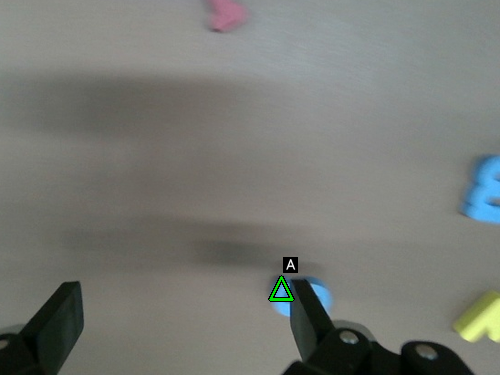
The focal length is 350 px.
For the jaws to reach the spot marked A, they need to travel 5.4 centimetres right, 2.4 centimetres down and 4.4 centimetres forward.
